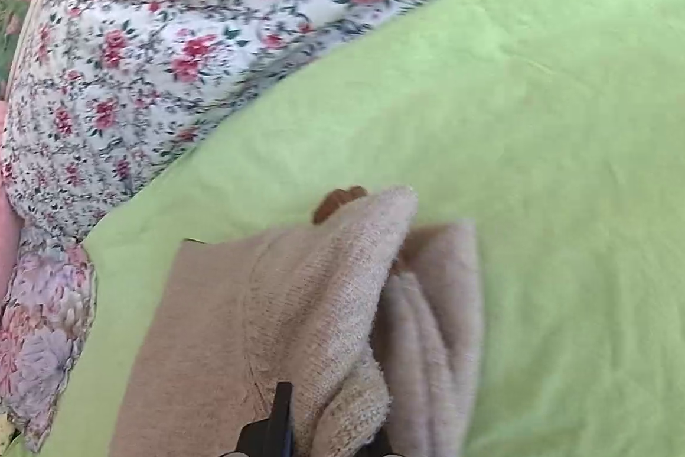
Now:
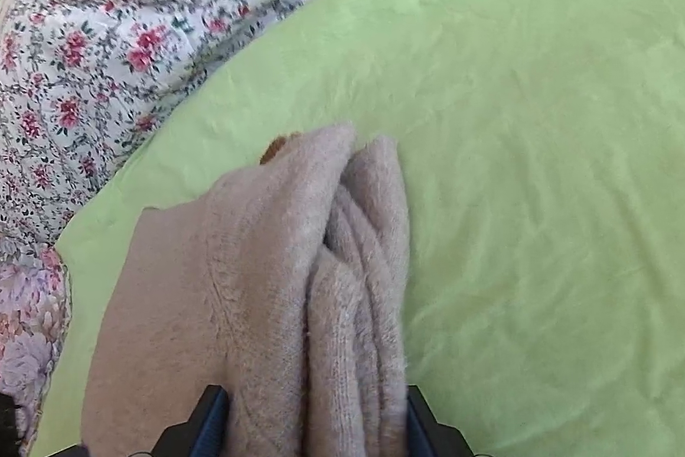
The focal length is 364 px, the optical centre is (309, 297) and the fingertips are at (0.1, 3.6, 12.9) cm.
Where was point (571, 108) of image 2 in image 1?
[668, 230]
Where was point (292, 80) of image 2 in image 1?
[355, 115]
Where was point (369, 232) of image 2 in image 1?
[439, 348]
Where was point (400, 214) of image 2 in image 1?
[476, 327]
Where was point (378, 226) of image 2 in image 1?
[450, 340]
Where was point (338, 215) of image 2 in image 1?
[406, 317]
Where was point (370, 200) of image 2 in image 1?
[445, 304]
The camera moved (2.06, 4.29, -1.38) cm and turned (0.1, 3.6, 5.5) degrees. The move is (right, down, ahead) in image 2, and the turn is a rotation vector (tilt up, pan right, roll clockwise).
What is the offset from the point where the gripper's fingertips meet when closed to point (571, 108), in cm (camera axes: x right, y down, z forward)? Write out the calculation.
In image 1: (668, 230)
Lens distortion: too large to triangulate
Depth ≈ 11.4 cm
Right of the camera ≈ 11.7 cm
Down from the camera ≈ -8.4 cm
Offset = (right, down, depth) − fingertips = (11.7, -8.4, 11.4) − (0.1, 3.6, 12.9) = (11.6, -12.0, -1.5) cm
Between the fingers? no
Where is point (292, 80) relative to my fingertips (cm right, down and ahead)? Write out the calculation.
In image 1: (355, 115)
Lens distortion: too large to triangulate
Depth ≈ 27.6 cm
Right of the camera ≈ -1.5 cm
Down from the camera ≈ -18.9 cm
Offset = (right, down, depth) − fingertips = (-1.5, -18.9, 27.6) − (0.1, 3.6, 12.9) = (-1.6, -22.5, 14.7) cm
Between the fingers? no
